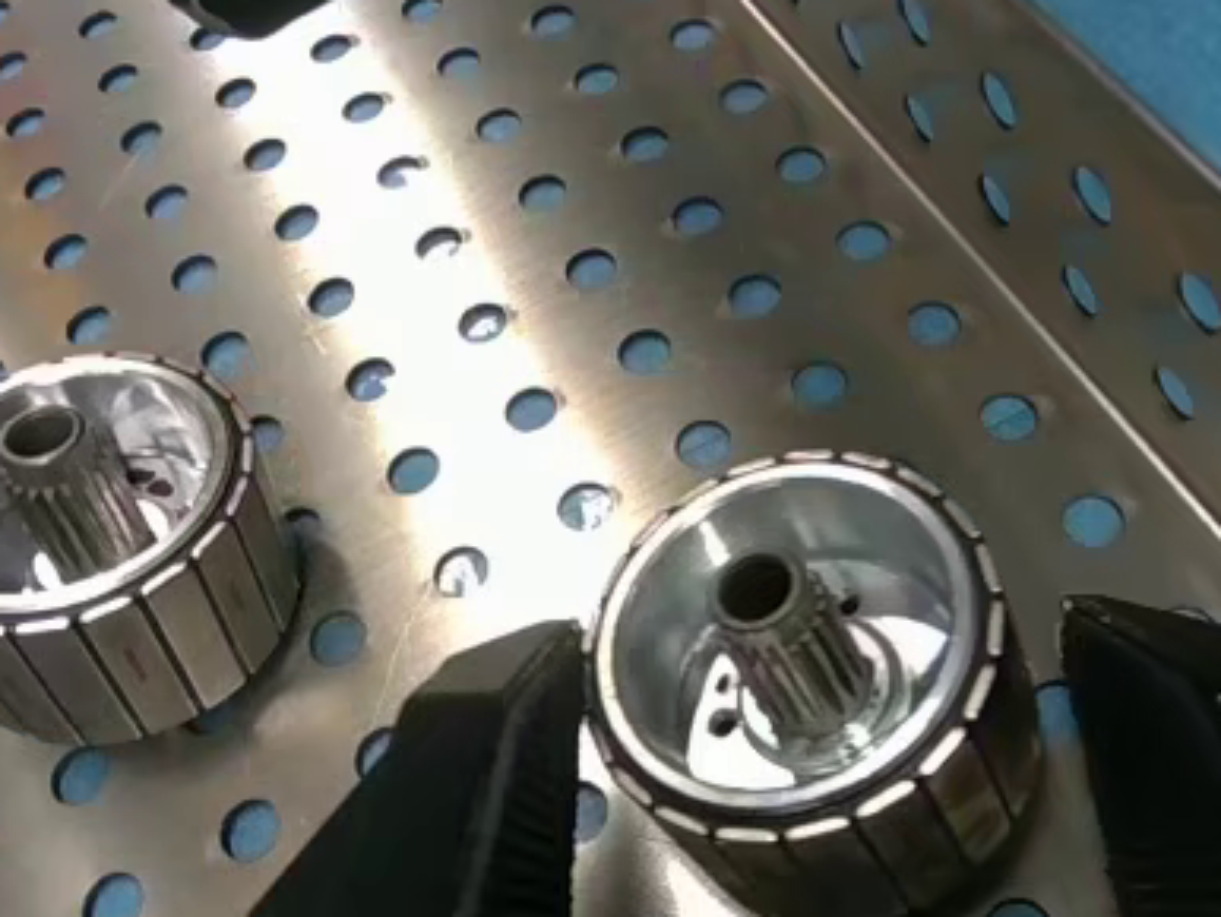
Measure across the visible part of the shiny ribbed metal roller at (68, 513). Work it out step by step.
Actual span ≈ 3.8 cm
Endpoints: (2, 382), (174, 724)
Apparent span = sqrt((174 - 2)^2 + (724 - 382)^2) = 383 px
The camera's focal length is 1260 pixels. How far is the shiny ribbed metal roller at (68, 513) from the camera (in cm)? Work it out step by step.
Distance from the camera = focal length * actual span / apparent span = 1260 * 3.8 / 383 = 12.5 cm
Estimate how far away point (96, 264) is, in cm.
16.3
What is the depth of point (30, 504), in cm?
11.7
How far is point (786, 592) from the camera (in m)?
0.10
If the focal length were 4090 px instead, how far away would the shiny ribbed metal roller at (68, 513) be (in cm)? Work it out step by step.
Distance from the camera = focal length * actual span / apparent span = 4090 * 3.8 / 383 = 40.6 cm
